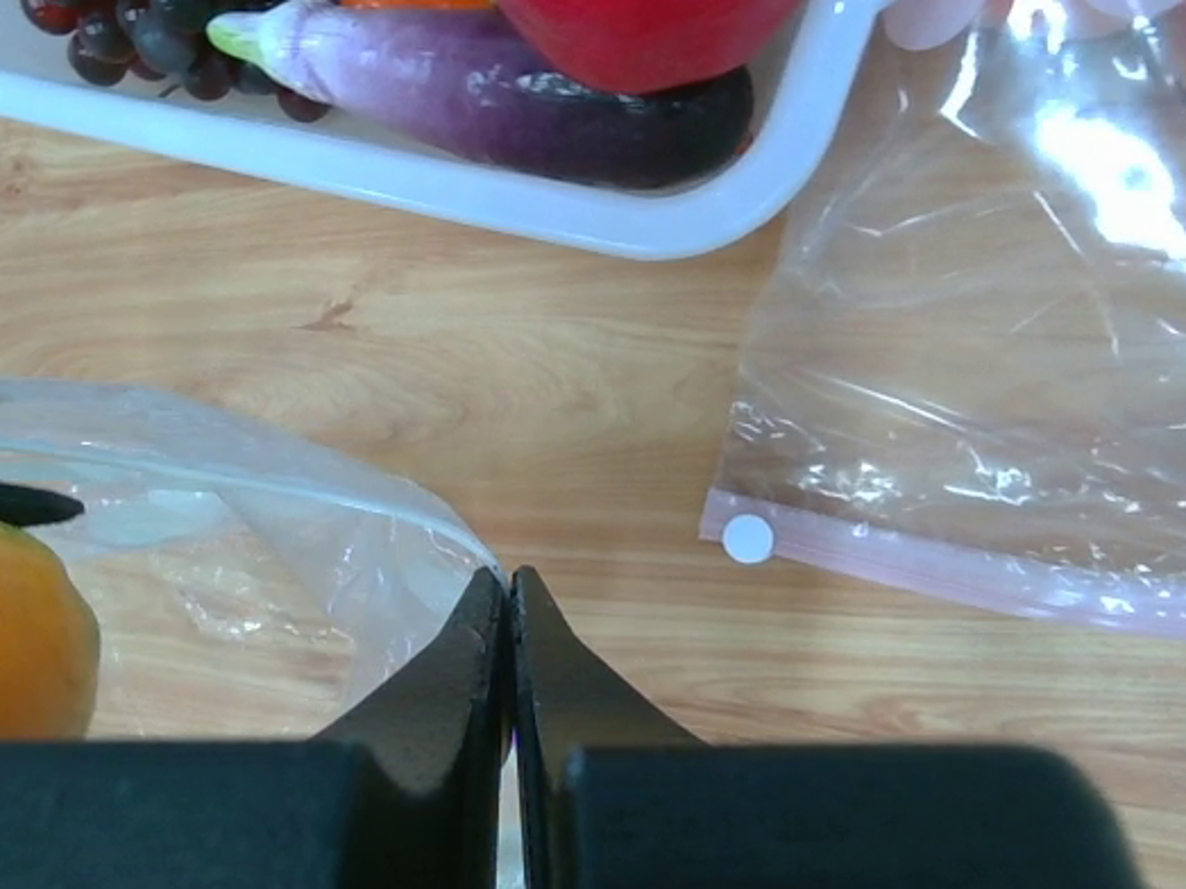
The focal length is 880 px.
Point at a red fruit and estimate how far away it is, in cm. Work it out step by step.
Location: (645, 14)
Edges: (506, 14), (790, 14)
Size in pixels = 790 − 506 = 284 px
Real size ≈ 5.9 cm
Depth = focal length × real size / size in pixels = 880 × 5.9 / 284 = 18.3 cm
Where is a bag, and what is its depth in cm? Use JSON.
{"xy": [992, 411], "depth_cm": 25.9}
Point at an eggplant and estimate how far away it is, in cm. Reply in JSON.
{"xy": [452, 82], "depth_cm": 24.6}
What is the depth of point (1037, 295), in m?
0.254
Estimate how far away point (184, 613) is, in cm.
37.6
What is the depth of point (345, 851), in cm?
3.6
